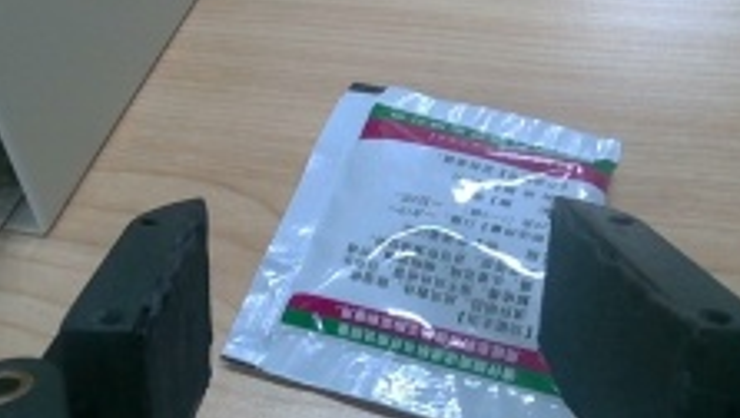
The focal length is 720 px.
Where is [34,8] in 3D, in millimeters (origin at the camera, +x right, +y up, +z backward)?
(-80, 48, -166)

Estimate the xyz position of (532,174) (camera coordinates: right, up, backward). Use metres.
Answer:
(0.037, 0.008, -0.168)

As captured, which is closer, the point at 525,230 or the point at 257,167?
the point at 525,230

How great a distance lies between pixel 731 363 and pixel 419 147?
11.3 cm

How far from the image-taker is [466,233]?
0.158 m

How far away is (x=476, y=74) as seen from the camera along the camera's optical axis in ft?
0.654

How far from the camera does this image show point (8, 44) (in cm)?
15.9

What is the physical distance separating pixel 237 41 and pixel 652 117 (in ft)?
0.395

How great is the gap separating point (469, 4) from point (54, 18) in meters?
0.117

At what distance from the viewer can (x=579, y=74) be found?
19.5 centimetres

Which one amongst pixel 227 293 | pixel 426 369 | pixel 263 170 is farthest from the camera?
pixel 263 170

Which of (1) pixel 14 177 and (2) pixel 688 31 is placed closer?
(1) pixel 14 177

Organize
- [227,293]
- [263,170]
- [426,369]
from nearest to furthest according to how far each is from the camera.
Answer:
1. [426,369]
2. [227,293]
3. [263,170]

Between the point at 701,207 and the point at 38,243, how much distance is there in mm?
160

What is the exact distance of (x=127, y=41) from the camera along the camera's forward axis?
20.2cm

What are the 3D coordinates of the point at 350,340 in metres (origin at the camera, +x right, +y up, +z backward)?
(-0.004, -0.027, -0.149)

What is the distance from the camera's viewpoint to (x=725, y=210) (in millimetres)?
165

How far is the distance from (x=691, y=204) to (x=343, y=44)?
10.4 centimetres

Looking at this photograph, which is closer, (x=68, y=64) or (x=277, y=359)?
(x=277, y=359)

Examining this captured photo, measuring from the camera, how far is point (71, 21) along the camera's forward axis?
179mm

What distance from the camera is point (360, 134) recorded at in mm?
181

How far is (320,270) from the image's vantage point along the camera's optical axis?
0.516 feet
